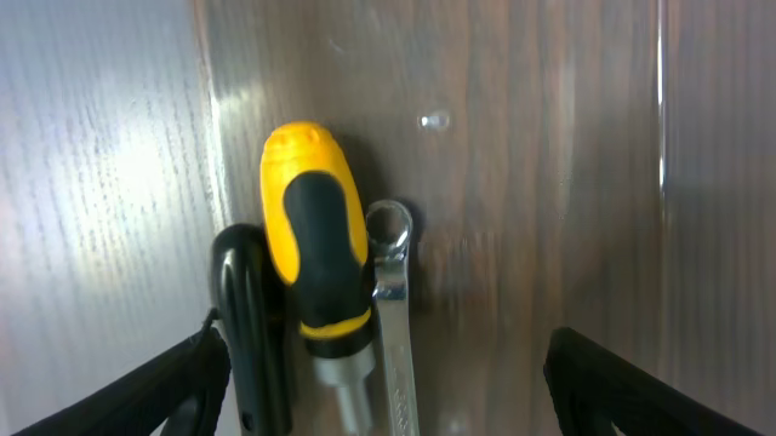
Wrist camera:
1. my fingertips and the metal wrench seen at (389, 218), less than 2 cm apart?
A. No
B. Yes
A
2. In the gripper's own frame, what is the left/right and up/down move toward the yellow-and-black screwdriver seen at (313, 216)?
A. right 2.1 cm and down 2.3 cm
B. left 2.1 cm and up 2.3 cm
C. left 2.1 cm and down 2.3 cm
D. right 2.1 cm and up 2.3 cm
B
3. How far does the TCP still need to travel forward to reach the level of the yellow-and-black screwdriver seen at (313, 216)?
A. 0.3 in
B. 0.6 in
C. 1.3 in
C
